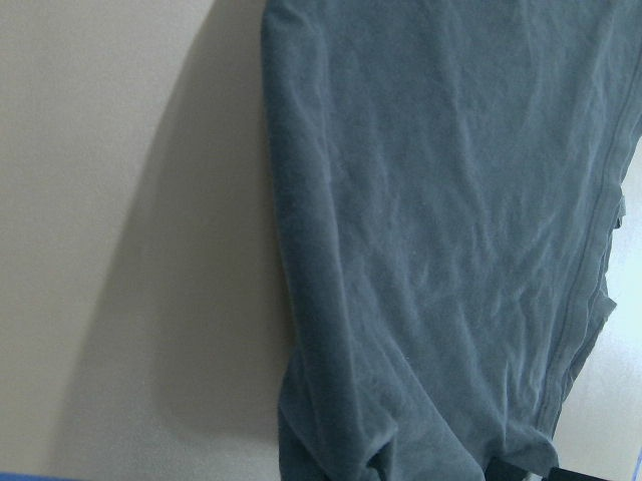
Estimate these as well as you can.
| camera depth of pixel (81,433) | 170 millimetres. |
| range pixel (100,281) to pixel (273,359) | 83 millimetres. |
| line length pixel (81,433) to pixel (65,211) | 81 millimetres. |
